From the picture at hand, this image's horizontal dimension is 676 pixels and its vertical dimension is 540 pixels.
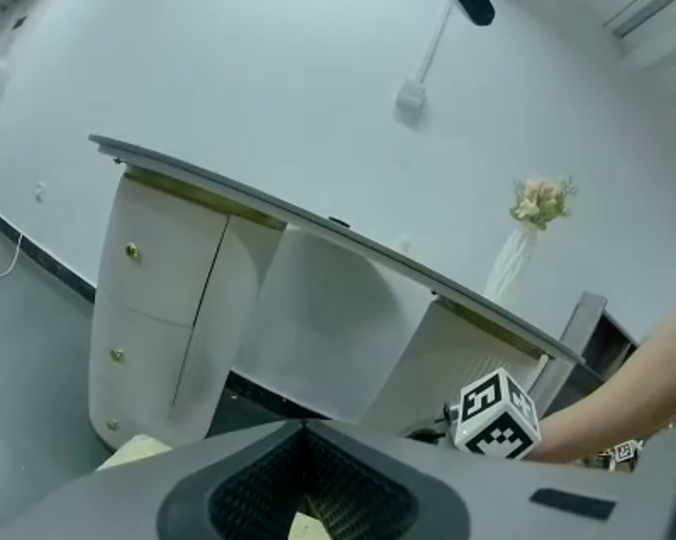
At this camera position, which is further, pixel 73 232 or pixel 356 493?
pixel 73 232

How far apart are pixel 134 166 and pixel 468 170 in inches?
38.98

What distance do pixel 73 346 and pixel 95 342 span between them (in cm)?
52.8

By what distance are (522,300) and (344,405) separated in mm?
821

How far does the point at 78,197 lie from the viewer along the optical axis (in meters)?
0.895

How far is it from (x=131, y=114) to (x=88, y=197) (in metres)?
0.446

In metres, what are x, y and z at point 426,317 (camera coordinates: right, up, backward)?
(0.205, -0.106, -0.579)

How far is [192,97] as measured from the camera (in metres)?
0.861

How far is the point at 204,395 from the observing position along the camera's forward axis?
1.749 feet

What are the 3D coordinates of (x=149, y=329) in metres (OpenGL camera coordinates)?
(-0.354, -0.107, -0.401)

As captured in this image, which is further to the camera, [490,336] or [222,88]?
[222,88]

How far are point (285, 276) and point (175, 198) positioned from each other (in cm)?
55.8

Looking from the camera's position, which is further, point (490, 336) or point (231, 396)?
point (231, 396)

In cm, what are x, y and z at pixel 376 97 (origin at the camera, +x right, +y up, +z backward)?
(15.2, 62.6, -86.0)

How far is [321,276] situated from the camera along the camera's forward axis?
0.901 m

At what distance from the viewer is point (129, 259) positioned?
367mm

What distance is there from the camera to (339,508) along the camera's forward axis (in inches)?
2.58

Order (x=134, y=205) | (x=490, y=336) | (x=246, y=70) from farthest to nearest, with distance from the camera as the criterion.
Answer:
1. (x=246, y=70)
2. (x=490, y=336)
3. (x=134, y=205)

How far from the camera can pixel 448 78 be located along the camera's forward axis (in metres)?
0.852

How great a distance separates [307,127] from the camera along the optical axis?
87.3 centimetres

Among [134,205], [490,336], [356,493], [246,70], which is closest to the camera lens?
[356,493]

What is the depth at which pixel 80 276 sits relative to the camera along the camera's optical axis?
3.022 feet

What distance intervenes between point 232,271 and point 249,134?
67.0 centimetres
